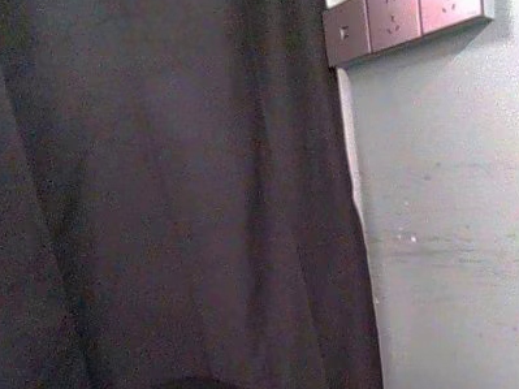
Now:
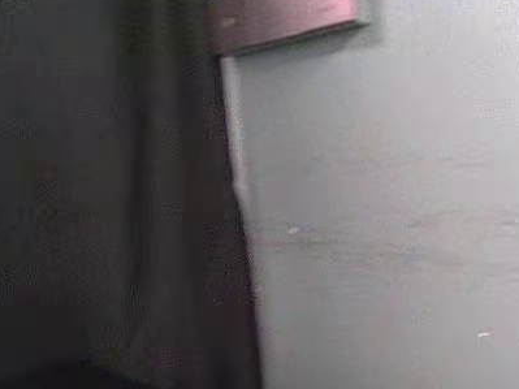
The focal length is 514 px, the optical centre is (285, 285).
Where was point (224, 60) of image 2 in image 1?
[339, 72]
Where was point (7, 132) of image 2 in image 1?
[139, 159]
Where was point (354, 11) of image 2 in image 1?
[478, 7]
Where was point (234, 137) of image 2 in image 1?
[349, 148]
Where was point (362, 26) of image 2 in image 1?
[487, 23]
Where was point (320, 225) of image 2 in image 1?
[444, 233]
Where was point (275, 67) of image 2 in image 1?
[391, 73]
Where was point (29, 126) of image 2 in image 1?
[158, 152]
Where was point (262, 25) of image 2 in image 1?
[377, 32]
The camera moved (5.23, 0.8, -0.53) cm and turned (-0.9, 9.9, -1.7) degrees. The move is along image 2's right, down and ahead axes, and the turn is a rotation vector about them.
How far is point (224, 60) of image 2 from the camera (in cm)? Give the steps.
In image 1: (339, 72)
Lens distortion: small
Corrected for the turn = (339, 72) rotated by (0.9, -9.9, 1.7) degrees = (256, 64)
Disparity in x = 256 − 224 = 32 px
Pixels from centre = 256 − 285 = -29 px
Depth = (focal length × move right − pixels from centre × move ahead) ÷ disparity = (514 × 5.23 − (-29) × (-0.53)) ÷ 32 = (2688.22 − 15.37) ÷ 32 = 2672.85 ÷ 32 = 83.5 cm
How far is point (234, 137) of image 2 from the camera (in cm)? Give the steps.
In image 1: (349, 148)
Lens distortion: small
Corrected for the turn = (349, 148) rotated by (0.9, -9.9, 1.7) degrees = (264, 141)
Disparity in x = 264 − 234 = 30 px
Pixels from centre = 264 − 285 = -21 px
Depth = (focal length × move right − pixels from centre × move ahead) ÷ disparity = (514 × 5.23 − (-21) × (-0.53)) ÷ 30 = (2688.22 − 11.13) ÷ 30 = 2677.09 ÷ 30 = 89.2 cm
